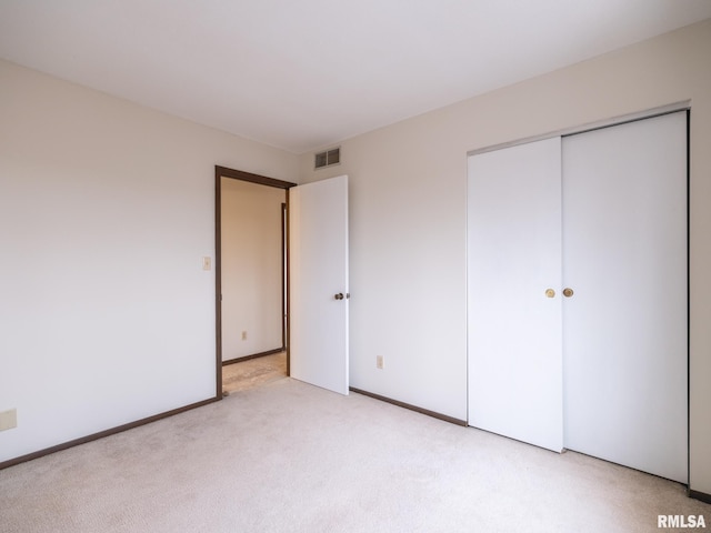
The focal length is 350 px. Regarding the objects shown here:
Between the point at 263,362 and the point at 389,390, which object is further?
the point at 263,362

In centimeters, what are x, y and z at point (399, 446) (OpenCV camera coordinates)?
(29, 121, 237)

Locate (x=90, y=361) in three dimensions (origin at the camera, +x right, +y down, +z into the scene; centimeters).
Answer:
(-185, 66, 247)

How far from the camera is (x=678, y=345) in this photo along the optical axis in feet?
6.37

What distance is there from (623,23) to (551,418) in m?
2.30

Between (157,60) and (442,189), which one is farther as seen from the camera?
(442,189)

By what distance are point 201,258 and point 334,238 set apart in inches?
47.5

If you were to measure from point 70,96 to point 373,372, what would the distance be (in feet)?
10.2

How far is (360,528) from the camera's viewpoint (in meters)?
1.63

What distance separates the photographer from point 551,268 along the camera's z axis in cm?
231

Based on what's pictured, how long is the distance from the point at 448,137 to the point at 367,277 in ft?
4.56

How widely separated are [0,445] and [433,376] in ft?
9.38

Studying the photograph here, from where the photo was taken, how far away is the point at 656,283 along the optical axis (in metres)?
2.01

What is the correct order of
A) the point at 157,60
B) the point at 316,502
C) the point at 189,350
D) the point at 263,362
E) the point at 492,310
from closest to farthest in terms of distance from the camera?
the point at 316,502 → the point at 157,60 → the point at 492,310 → the point at 189,350 → the point at 263,362

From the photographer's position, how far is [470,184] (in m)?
2.66

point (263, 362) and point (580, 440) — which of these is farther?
point (263, 362)

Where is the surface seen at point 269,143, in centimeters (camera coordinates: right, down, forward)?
(-88, -126, 362)

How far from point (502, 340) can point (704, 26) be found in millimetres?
2032

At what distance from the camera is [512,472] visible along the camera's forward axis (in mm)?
2076

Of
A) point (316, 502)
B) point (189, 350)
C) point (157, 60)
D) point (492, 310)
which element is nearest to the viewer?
point (316, 502)

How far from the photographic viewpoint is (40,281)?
227cm

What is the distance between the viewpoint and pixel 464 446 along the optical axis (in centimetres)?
237

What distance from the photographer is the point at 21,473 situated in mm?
2064
